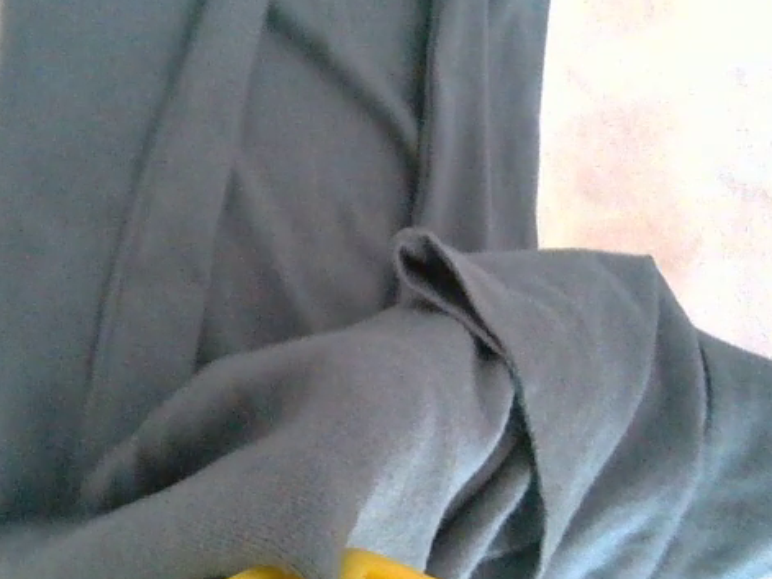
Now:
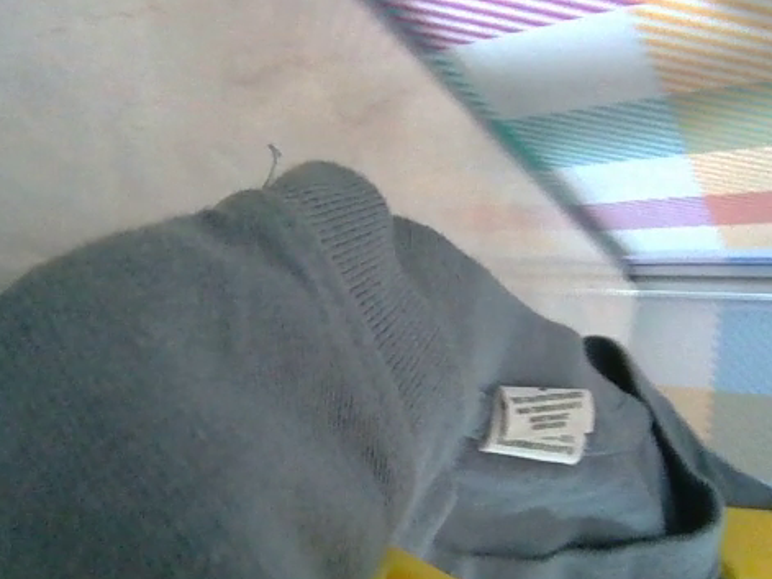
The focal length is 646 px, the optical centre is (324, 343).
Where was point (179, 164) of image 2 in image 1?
out of view
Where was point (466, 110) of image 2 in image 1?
out of view
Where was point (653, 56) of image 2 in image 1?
out of view
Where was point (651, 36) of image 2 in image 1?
out of view
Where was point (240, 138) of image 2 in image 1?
out of view
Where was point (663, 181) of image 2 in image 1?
out of view
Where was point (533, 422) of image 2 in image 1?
out of view
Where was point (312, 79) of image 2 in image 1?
out of view
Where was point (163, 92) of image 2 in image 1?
out of view
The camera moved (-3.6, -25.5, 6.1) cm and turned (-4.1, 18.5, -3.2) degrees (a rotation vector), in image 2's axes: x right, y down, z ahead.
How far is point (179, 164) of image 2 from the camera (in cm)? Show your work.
In image 1: out of view, so can't triangulate
Depth by eye ≈ 18.0 cm
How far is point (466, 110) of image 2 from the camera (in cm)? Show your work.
In image 1: out of view, so can't triangulate
Depth by eye ≈ 32.6 cm
